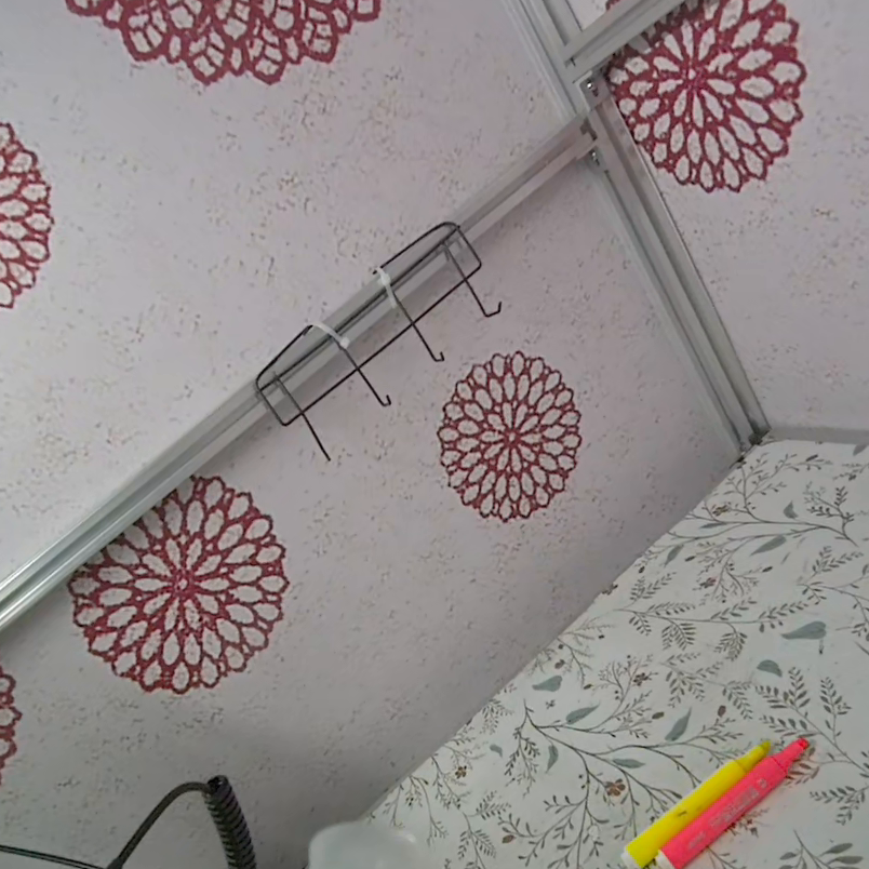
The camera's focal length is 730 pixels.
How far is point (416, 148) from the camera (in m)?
0.709
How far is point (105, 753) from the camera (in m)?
0.714
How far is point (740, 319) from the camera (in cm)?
76.7
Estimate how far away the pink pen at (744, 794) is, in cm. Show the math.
Actual size ≈ 11.8 cm
Edges: (668, 863), (806, 740)
Size in the image = √((806 - 668)² + (863 - 740)²) = 185 px
Distance = focal length × actual size / size in the image = 730 × 11.8 / 185 = 46.6 cm
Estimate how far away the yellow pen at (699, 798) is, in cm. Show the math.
Actual size ≈ 11.7 cm
Edges: (629, 863), (760, 743)
Size in the image = √((760 - 629)² + (863 - 743)²) = 178 px
Distance = focal length × actual size / size in the image = 730 × 11.7 / 178 = 48.0 cm
